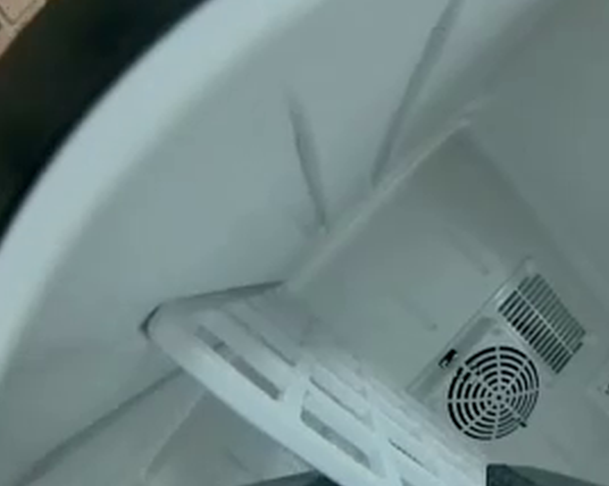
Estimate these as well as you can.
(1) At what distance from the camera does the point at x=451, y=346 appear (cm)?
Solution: 22.8
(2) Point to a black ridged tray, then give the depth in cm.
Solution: Can't see any black ridged tray.
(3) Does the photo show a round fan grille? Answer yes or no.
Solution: Yes.
